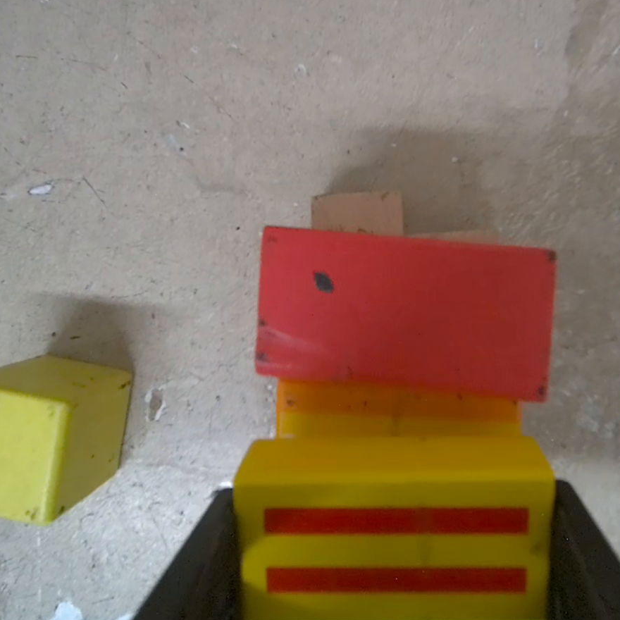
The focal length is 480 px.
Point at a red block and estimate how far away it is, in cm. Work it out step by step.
Pixel: (416, 313)
Endpoints: (259, 302), (551, 326)
Size in the image = sqrt((551 - 259)**2 + (326 - 302)**2) = 293 px
Actual size ~ 5.9 cm
Distance from the camera = focal length * actual size / size in the image = 480 * 5.9 / 293 = 9.7 cm
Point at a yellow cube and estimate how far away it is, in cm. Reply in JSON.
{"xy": [41, 413], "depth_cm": 11.7}
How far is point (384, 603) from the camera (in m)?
0.083
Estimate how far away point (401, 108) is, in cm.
14.1
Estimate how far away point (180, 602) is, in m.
0.068
